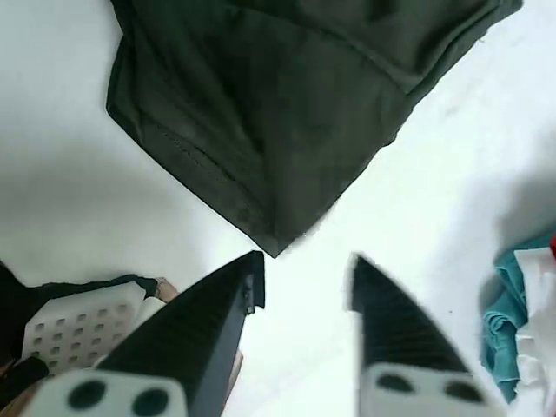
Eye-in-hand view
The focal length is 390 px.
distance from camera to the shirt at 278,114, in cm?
The camera is 18.6 cm from the shirt at 278,114.
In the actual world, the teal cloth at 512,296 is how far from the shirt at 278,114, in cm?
16.1 cm
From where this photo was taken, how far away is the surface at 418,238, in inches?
I'd say 8.4 in.
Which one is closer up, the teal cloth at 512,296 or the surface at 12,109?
The surface at 12,109, by the look of it.
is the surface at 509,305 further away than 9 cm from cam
Yes.
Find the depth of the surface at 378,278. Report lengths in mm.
Depth: 121 mm.
